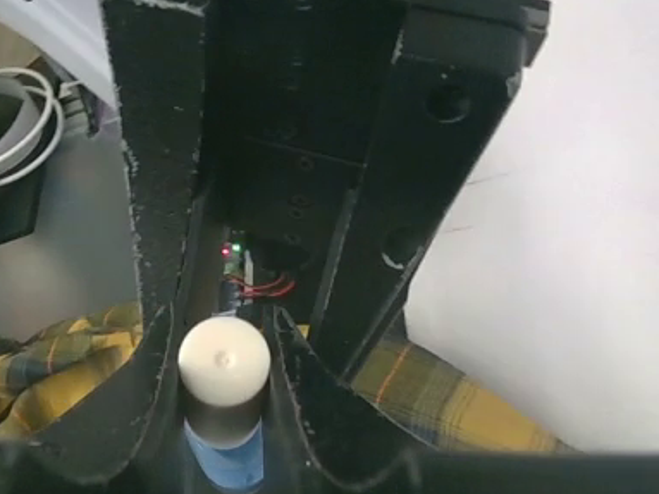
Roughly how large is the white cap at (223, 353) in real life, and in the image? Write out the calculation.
True size ≈ 1.5 cm
Endpoints: (223, 317), (223, 407)
Size in pixels = 407 − 317 = 90 px
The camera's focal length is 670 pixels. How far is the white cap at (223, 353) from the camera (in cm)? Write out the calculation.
Depth = focal length × true size / size in pixels = 670 × 1.5 / 90 = 11.2 cm
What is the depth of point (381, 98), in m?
0.130
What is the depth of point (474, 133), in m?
0.118
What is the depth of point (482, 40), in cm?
11.3
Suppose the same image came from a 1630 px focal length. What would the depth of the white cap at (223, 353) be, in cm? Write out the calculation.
Depth = focal length × true size / size in pixels = 1630 × 1.5 / 90 = 27.2 cm
